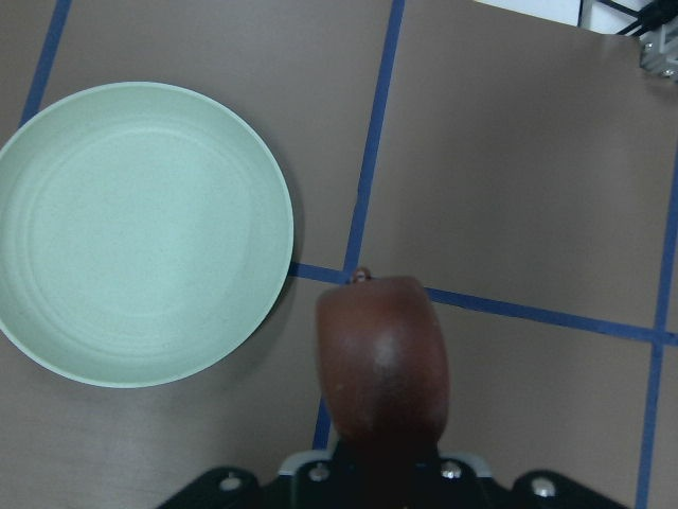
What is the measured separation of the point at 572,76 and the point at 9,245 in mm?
433

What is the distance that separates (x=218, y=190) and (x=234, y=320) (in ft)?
0.304

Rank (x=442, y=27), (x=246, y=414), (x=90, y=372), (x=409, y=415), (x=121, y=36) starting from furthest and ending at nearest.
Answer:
(x=442, y=27) → (x=121, y=36) → (x=246, y=414) → (x=90, y=372) → (x=409, y=415)

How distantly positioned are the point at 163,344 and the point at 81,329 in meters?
0.054

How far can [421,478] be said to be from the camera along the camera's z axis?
11.9cm

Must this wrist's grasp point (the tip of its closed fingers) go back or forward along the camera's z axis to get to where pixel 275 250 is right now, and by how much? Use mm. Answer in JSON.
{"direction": "forward", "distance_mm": 171}

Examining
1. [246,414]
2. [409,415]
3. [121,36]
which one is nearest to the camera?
[409,415]

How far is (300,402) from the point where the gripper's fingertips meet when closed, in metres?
0.188

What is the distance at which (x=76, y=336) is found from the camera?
319 millimetres

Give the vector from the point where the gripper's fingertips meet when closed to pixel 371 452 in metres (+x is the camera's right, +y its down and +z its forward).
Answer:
(-0.005, -0.008, -0.035)

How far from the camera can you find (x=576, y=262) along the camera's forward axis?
376mm

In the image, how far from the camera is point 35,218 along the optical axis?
32.7cm

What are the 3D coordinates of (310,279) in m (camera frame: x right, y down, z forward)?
(-0.023, 0.018, 0.350)

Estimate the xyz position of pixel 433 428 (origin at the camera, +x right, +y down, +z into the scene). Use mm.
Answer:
(24, 48, 133)

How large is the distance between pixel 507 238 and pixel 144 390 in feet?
0.923

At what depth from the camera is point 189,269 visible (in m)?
0.337

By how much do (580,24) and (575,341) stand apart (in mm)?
267

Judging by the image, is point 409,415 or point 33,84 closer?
point 409,415

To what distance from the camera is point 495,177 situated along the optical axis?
0.377m

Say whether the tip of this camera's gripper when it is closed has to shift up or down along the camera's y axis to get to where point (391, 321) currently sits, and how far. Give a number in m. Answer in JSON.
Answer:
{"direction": "up", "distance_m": 0.040}

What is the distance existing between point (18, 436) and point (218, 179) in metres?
0.212

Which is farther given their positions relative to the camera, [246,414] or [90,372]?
[246,414]

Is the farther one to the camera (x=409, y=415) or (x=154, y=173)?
(x=154, y=173)

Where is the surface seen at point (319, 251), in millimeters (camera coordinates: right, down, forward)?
(-17, -1, 353)

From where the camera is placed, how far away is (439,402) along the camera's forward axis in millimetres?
131

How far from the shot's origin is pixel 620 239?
0.383 m

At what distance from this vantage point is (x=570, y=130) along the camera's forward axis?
389mm
